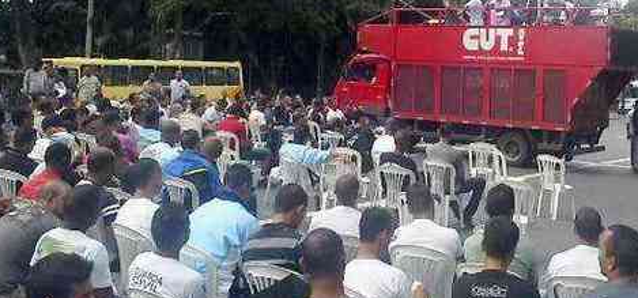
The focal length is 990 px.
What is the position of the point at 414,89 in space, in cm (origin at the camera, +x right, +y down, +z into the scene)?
(224, -141, 2321)

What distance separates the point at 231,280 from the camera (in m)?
6.71

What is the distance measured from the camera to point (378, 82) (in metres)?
24.3

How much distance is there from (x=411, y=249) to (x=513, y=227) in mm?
1283

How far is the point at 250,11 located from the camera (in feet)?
113

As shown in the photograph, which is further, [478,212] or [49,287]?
[478,212]

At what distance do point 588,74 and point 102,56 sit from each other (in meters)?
23.7

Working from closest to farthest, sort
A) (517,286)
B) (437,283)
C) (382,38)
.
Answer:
(517,286) → (437,283) → (382,38)

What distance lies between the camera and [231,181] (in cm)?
761

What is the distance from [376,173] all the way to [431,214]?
484 cm

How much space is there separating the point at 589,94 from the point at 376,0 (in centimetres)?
1776

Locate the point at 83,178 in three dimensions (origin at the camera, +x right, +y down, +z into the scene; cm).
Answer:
(-201, 25, 854)

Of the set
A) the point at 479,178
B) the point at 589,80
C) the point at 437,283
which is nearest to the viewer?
the point at 437,283

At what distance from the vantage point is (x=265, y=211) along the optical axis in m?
13.4

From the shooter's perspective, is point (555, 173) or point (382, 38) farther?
point (382, 38)

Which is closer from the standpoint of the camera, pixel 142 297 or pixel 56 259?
pixel 56 259

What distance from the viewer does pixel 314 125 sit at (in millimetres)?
17092

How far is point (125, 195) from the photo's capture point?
8581 millimetres

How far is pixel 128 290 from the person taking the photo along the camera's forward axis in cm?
572

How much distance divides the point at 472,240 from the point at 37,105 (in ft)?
32.6

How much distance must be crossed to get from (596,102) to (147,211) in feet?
50.8

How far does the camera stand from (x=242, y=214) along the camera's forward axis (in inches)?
269

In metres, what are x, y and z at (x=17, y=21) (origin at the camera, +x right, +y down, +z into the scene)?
(-11.24, -4.77, 37.32)
